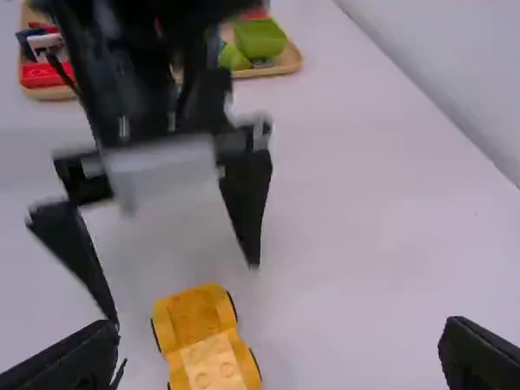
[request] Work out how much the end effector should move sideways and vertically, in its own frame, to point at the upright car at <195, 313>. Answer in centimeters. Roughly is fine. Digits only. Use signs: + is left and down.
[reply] (+6, +10)
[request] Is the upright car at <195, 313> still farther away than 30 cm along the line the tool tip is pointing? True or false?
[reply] False.
